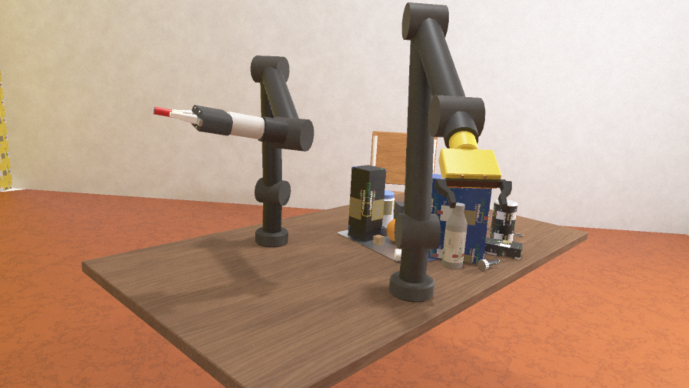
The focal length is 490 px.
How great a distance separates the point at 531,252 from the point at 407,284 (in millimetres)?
533

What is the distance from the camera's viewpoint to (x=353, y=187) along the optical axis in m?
1.40

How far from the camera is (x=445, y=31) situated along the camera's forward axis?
100.5 centimetres

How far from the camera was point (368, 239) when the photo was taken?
4.589 ft

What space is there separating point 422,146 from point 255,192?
1.632ft

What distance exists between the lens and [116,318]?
2.36m

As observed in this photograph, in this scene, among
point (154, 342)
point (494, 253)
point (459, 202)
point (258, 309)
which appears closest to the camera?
point (258, 309)

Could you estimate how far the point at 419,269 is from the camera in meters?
1.04

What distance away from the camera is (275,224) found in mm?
1318

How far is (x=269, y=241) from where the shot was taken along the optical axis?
130.6 centimetres

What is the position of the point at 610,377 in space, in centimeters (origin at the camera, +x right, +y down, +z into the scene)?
(113.2, 77.9, 209.7)

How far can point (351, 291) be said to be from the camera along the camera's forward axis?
1.07m

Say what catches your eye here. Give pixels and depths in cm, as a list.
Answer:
- box (503, 248): 132.9 cm
- bottle (454, 238): 121.9 cm
- can (504, 221): 141.7 cm

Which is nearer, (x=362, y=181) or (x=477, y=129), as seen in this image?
(x=477, y=129)

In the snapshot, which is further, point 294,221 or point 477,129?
point 294,221

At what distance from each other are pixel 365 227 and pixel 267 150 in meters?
0.35

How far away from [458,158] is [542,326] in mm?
2058

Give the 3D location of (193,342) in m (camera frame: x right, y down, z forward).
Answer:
(-0.256, 0.252, 0.835)
